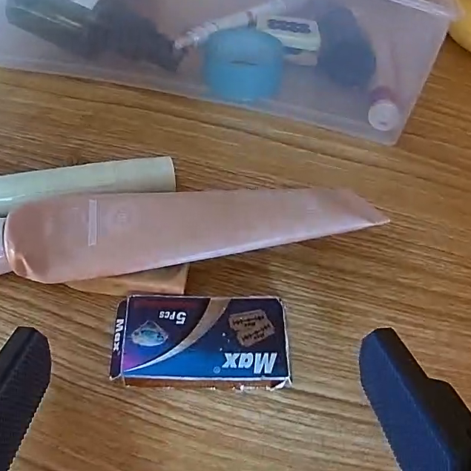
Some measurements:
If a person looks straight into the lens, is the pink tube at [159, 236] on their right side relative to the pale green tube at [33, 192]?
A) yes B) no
B
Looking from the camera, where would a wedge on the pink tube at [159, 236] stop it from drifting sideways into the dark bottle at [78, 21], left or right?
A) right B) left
B
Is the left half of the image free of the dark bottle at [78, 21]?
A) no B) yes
A
